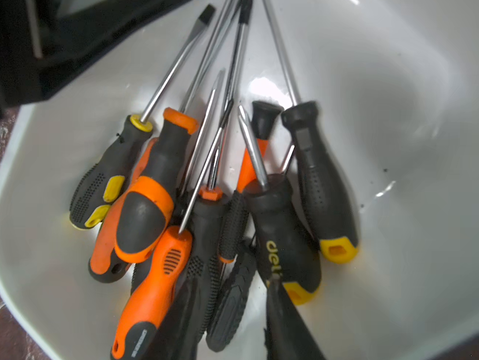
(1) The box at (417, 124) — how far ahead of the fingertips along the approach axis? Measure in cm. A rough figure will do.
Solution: 5
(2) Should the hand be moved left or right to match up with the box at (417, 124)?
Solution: right
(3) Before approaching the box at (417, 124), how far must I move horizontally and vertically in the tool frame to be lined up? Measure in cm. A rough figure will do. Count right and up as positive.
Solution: (9, 5)
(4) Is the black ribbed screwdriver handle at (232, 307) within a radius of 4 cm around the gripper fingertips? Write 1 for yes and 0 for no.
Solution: 0
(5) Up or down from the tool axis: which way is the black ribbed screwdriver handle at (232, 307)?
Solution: down
